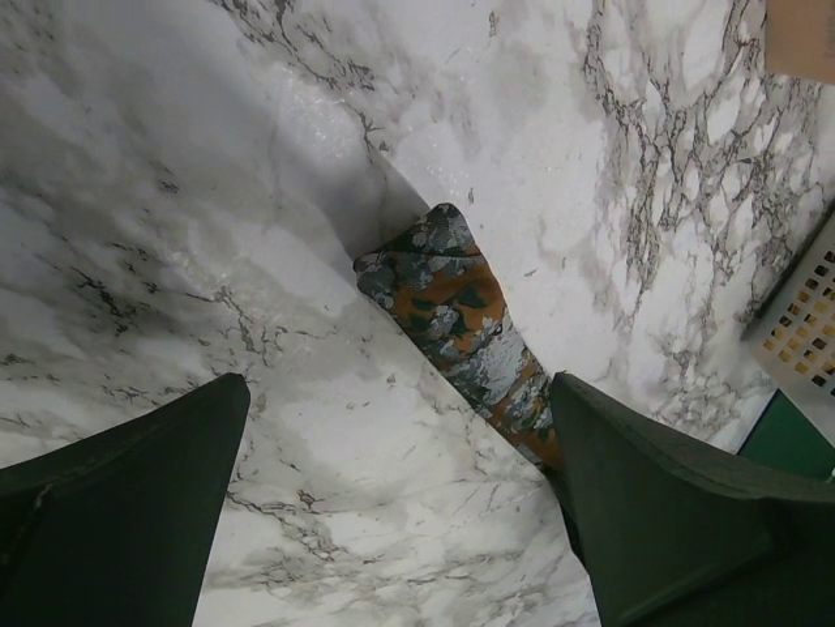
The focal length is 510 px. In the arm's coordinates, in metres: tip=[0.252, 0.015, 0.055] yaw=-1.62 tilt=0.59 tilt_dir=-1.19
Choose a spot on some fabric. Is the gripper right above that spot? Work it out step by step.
Fabric: at (431, 277)
Spot straight below the gripper: (336, 310)
Error right in the image ≈ 0.018 m
Error up in the image ≈ 0.026 m
Image right, in the arm's axes = (cos(yaw), sin(yaw)) = (cos(-1.62), sin(-1.62)) = (-0.049, -0.999)
Image up, in the arm's axes = (-sin(yaw), cos(yaw)) = (0.999, -0.049)
Move = error right · image right + error up · image up = 0.018 · (-0.049, -0.999) + 0.026 · (0.999, -0.049) = (0.025, -0.019) m
Target = tip + move = (0.252, 0.015) + (0.025, -0.019) = (0.277, -0.004) m
Distance to move = √(0.025² + (-0.019)²) = 0.031 m
Lined up (within 0.02 m)? 0.031 ≥ 0.02, so no
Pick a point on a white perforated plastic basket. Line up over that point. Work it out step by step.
White perforated plastic basket: at (792, 340)
Spot straight below the gripper: (336, 310)
Error right in the image ≈ 0.322 m
Error up in the image ≈ -0.122 m
Image right, in the arm's axes = (cos(yaw), sin(yaw)) = (cos(-1.62), sin(-1.62)) = (-0.049, -0.999)
Image up, in the arm's axes = (-sin(yaw), cos(yaw)) = (0.999, -0.049)
Move = error right · image right + error up · image up = 0.322 · (-0.049, -0.999) + (-0.122) · (0.999, -0.049) = (-0.138, -0.316) m
Target = tip + move = (0.252, 0.015) + (-0.138, -0.316) = (0.114, -0.301) m
Distance to move = √((-0.138)² + (-0.316)²) = 0.345 m
Lined up before the move (within 0.02 m)? 0.345 ≥ 0.02, so no
